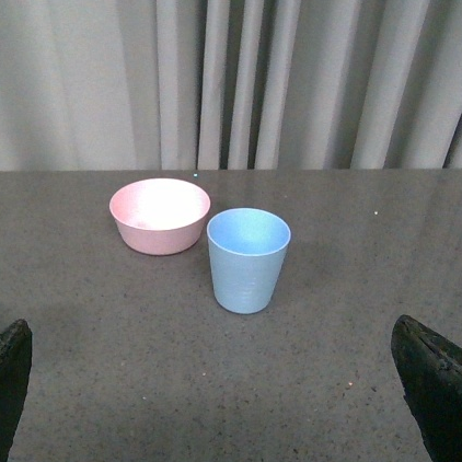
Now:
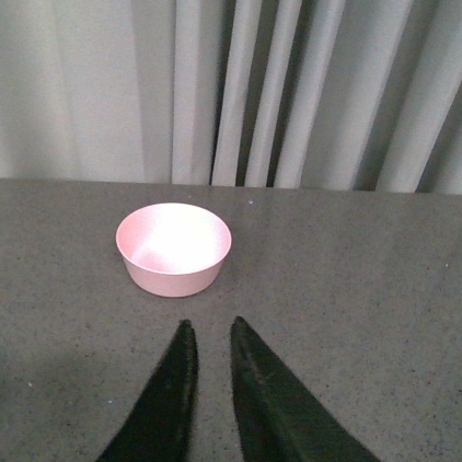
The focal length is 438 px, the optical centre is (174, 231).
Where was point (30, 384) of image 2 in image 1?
[37, 323]
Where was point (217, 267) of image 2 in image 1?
[198, 226]
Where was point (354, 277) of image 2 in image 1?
[322, 236]
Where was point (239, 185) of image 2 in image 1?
[222, 168]
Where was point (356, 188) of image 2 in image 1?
[329, 168]
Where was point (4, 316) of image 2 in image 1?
[14, 275]
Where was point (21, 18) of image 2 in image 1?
[23, 25]
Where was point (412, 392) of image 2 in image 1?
[367, 318]
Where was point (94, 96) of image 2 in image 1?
[89, 92]
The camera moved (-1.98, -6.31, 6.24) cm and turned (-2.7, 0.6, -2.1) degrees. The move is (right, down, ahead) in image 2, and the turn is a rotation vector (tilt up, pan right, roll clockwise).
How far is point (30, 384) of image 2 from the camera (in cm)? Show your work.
Same point in image 1: (37, 323)
Lens distortion: small
Without the rotation = (37, 323) rotated by (2.7, -0.6, 2.1) degrees = (30, 297)
Parallax in y = 297 - 384 = -87 px
Pixels from centre = 297 - 231 = 66 px
Depth = (focal length × move down - pixels from centre × move ahead) / parallax = (438 × (-6.31) - 66 × 6.24) / (-87) = (-2763.78 - 411.84) / (-87) = -3175.62 / (-87) = 36.5 cm
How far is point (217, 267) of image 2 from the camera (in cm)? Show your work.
Same point in image 1: (198, 226)
Lens distortion: small
Without the rotation = (198, 226) rotated by (2.7, -0.6, 2.1) degrees = (194, 206)
Parallax in y = 206 - 267 = -61 px
Pixels from centre = 206 - 231 = -25 px
Depth = (focal length × move down - pixels from centre × move ahead) / parallax = (438 × (-6.31) - (-25) × 6.24) / (-61) = (-2763.78 - (-156)) / (-61) = -2607.78 / (-61) = 42.8 cm
